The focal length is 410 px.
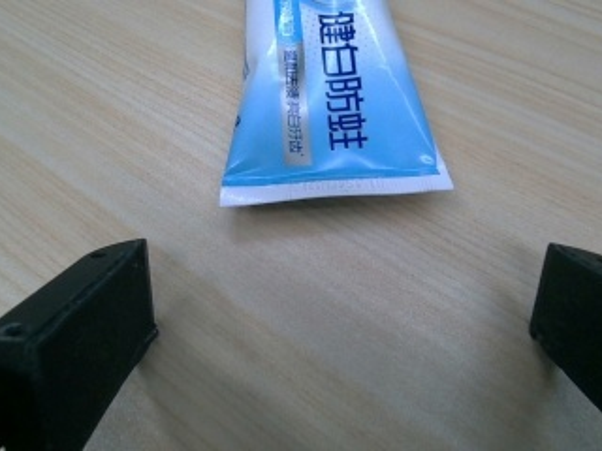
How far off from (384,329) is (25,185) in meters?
0.107

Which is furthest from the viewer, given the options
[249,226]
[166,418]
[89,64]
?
[89,64]

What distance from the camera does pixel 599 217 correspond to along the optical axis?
0.365 feet

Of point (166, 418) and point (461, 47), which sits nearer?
point (166, 418)

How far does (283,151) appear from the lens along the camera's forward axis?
108 millimetres

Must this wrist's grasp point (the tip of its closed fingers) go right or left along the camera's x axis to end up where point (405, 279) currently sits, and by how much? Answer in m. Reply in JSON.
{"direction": "right", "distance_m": 0.018}

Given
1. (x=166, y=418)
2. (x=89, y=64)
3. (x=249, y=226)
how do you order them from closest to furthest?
(x=166, y=418) < (x=249, y=226) < (x=89, y=64)

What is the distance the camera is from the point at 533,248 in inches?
4.23

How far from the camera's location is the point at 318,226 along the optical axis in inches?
4.36

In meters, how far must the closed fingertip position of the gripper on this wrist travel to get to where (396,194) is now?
0.024

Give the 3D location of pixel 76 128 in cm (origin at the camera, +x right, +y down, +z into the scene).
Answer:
(-6.9, -3.0, 12.6)

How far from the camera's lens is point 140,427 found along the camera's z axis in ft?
0.289

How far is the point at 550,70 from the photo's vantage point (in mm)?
137

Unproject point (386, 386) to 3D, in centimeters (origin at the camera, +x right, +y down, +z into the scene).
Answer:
(1.9, 3.6, 9.2)

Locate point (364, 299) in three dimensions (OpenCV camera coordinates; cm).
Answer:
(1.6, 1.8, 10.1)

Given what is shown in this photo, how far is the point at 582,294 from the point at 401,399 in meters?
0.043

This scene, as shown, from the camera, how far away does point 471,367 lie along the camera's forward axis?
0.094 metres

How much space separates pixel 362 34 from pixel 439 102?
3.3 centimetres

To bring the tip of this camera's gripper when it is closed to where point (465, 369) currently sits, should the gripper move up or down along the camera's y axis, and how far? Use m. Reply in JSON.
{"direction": "down", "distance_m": 0.027}

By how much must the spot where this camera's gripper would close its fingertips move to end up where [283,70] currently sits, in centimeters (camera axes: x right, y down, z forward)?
(-1.4, -5.1, 0.5)

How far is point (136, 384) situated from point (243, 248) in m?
0.040

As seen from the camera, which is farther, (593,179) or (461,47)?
(461,47)

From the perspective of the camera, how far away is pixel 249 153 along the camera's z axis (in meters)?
0.109

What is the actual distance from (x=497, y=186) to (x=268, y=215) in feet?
0.215

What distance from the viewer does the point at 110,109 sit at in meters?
0.129

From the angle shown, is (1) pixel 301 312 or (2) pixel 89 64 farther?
(2) pixel 89 64

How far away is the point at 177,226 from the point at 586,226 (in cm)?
11.1
